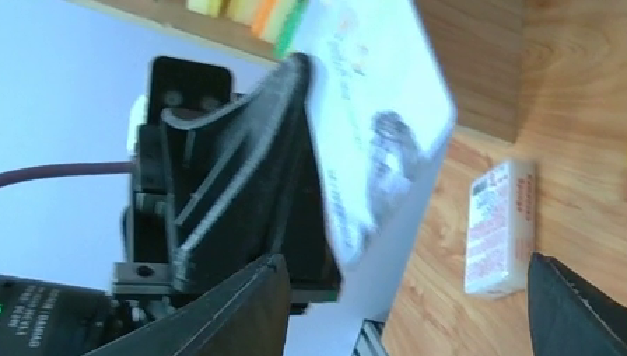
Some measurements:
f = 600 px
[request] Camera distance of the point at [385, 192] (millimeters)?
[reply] About 126 mm
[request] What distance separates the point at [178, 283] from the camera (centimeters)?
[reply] About 20.4 cm
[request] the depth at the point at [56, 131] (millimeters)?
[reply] About 682 mm
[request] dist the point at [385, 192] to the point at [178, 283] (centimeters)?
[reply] About 10.3 cm
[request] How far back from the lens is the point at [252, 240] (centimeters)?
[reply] About 20.0 cm
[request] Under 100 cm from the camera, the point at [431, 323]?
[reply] Yes
